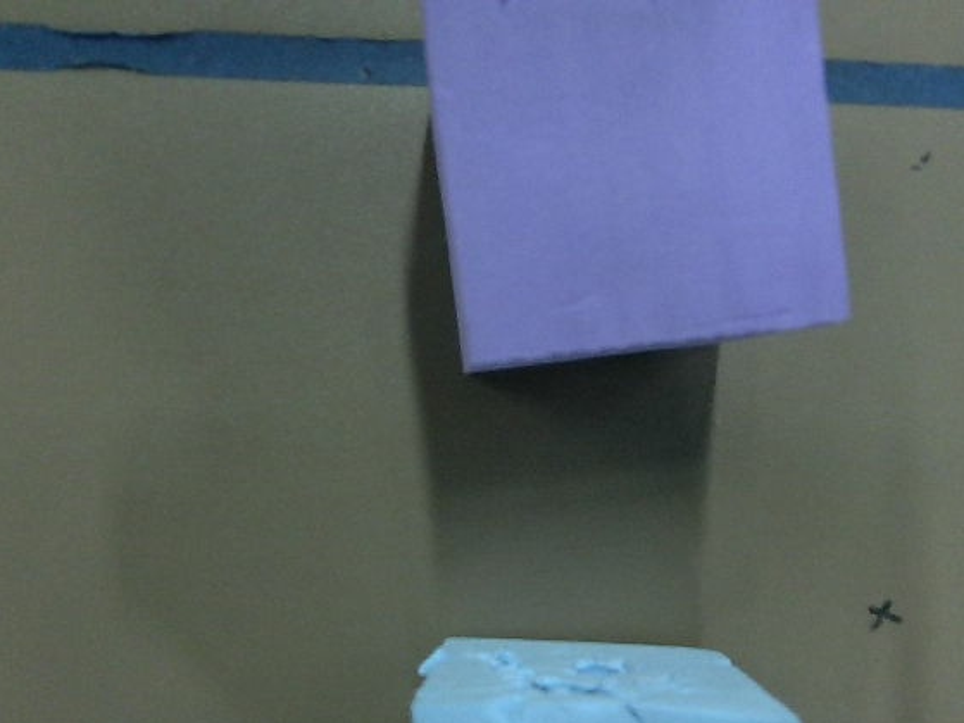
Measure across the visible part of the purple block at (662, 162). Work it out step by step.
True size ≈ 6.0 cm
Opposite edges: (442, 186), (831, 144)
Apparent size = sqrt((831 - 442)^2 + (186 - 144)^2) = 391 px
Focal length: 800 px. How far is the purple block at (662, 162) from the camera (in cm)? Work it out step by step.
Distance from the camera = focal length * true size / apparent size = 800 * 6.0 / 391 = 12.3 cm
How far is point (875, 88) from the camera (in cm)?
18.5
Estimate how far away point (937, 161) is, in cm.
18.7
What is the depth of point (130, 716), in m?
0.174
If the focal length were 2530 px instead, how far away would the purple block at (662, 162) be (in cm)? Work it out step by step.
Distance from the camera = focal length * true size / apparent size = 2530 * 6.0 / 391 = 38.8 cm
